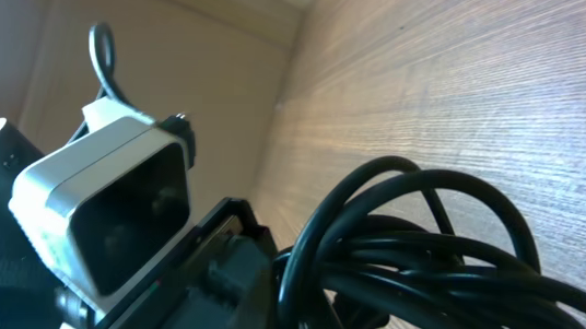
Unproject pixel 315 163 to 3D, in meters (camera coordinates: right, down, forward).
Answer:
(0.035, -0.002, 0.557)

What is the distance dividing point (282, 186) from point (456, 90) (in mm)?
442

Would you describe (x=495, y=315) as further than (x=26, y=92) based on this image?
No

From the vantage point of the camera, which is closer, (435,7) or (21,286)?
(21,286)

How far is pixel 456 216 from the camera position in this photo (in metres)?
0.260

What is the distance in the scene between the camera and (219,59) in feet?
2.980

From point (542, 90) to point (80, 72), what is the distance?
37.23 inches

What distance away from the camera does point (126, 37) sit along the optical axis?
0.859 metres

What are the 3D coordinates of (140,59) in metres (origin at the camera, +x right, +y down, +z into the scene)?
(-0.383, -0.264, 0.870)

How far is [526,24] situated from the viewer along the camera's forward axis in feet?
0.795

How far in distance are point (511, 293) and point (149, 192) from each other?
0.327ft

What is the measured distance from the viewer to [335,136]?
0.512 m

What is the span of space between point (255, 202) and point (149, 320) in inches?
30.19

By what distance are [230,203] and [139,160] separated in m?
0.081

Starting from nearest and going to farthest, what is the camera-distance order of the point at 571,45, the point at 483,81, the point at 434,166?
the point at 571,45 < the point at 483,81 < the point at 434,166

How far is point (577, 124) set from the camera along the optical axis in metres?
0.194

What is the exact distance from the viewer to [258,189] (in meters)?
0.882

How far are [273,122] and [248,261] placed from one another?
2.604ft

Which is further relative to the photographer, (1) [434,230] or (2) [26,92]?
(2) [26,92]

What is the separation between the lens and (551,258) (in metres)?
0.190

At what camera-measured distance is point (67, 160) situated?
0.302 feet

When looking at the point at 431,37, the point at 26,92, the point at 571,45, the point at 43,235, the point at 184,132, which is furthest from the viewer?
the point at 26,92

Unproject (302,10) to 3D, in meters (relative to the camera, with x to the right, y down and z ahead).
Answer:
(0.025, -0.412, 0.932)
